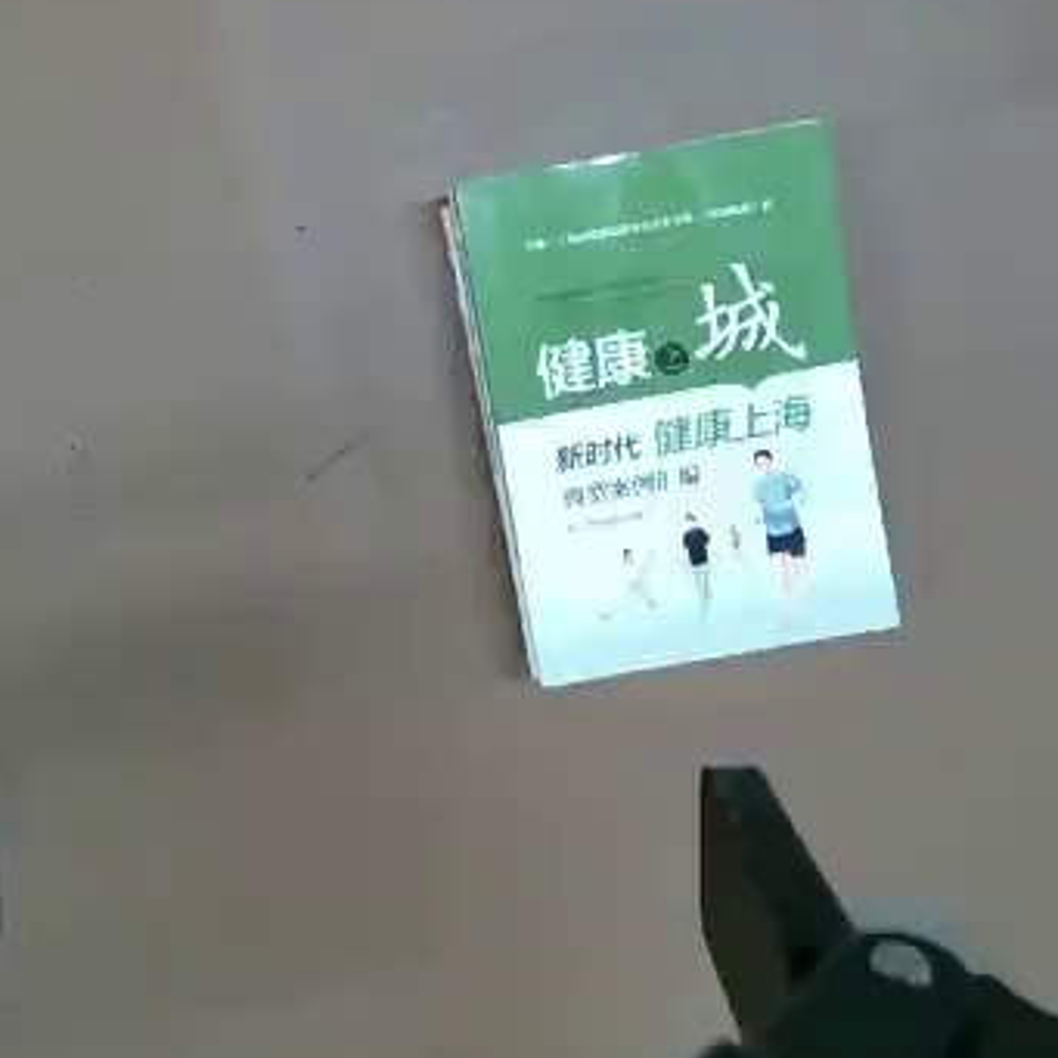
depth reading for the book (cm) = 55.4
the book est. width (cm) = 17.4
